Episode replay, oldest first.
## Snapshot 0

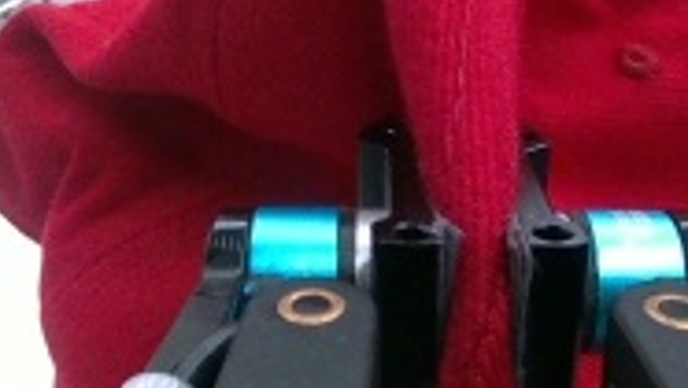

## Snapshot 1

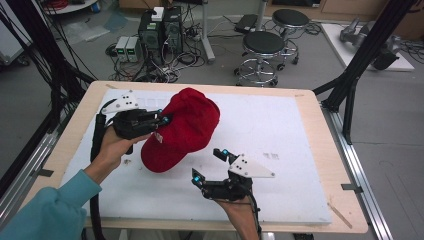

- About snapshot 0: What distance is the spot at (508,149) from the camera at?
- 9.3 centimeters
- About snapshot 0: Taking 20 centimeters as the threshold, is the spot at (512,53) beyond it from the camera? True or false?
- False
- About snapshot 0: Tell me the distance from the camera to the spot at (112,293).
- 13.5 centimeters
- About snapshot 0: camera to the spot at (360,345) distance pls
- 6.8 centimeters
